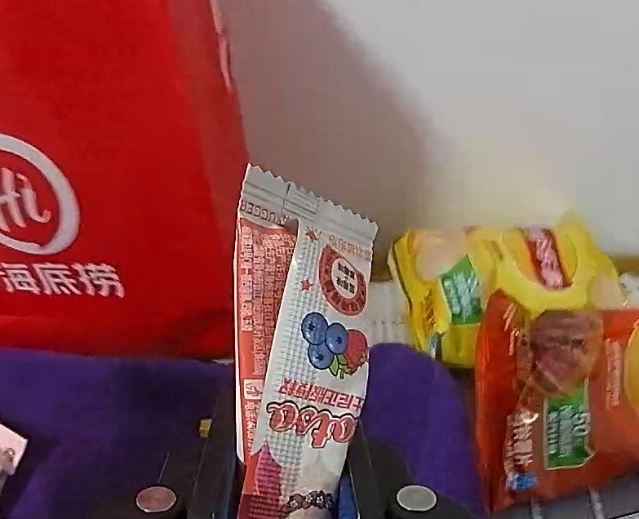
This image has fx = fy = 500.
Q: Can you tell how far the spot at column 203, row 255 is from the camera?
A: It's 26.5 cm away.
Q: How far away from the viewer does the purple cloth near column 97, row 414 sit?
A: Its depth is about 28.8 cm.
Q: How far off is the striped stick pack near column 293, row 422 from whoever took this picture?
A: The depth is 9.4 cm.
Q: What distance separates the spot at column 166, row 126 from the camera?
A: 21.0 cm, roughly.
